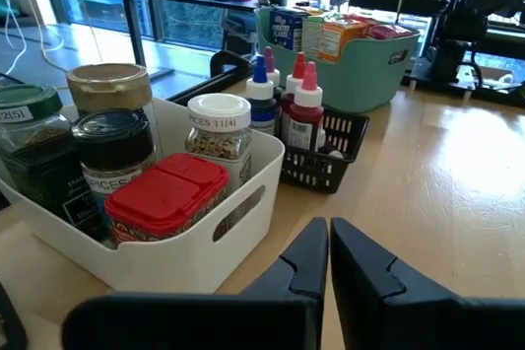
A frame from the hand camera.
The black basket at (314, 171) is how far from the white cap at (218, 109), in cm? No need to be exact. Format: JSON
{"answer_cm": 13}
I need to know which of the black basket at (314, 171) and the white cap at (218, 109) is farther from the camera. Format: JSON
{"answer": "black basket"}
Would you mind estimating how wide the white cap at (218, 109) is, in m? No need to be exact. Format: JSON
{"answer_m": 0.04}
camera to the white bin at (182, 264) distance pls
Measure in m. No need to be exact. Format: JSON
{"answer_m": 0.18}
